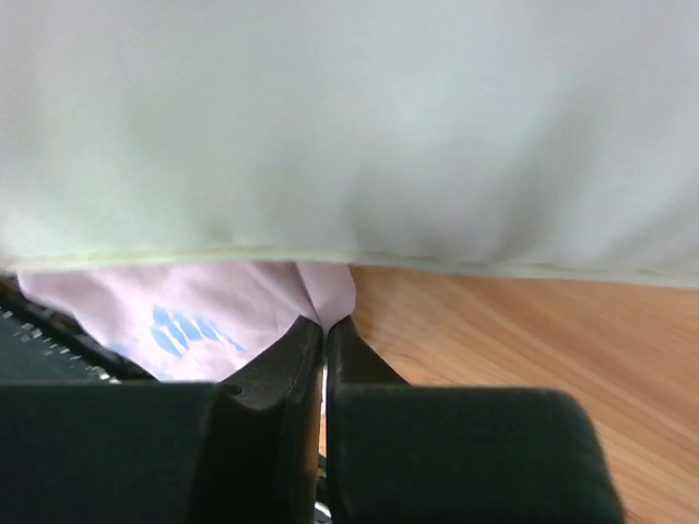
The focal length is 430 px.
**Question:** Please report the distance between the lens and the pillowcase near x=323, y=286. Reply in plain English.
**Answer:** About 16.4 cm from the camera.

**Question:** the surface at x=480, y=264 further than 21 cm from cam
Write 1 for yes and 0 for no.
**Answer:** 0

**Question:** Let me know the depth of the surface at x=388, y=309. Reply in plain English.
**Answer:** It's 17.6 cm away.

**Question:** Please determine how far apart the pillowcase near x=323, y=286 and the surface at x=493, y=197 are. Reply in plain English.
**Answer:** Approximately 7.0 cm.

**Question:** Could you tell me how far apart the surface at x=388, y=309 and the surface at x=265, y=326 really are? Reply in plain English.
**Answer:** About 5.1 cm, straight-line.

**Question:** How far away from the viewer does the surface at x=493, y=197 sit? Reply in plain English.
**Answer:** I'd say 14.9 cm.

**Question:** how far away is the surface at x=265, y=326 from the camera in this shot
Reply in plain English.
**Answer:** Depth: 17.6 cm.

